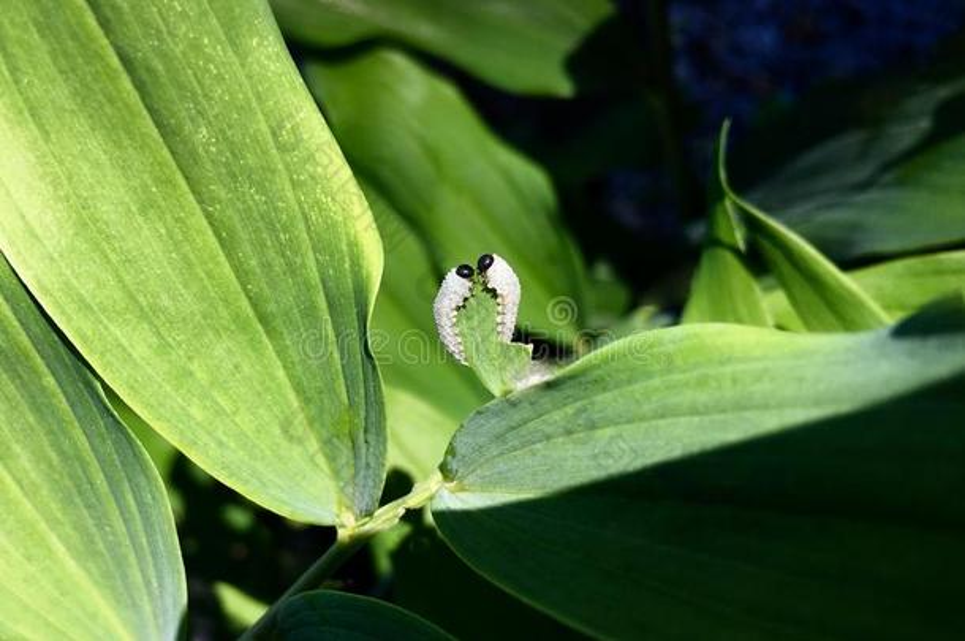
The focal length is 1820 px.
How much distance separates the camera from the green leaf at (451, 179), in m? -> 0.315 m
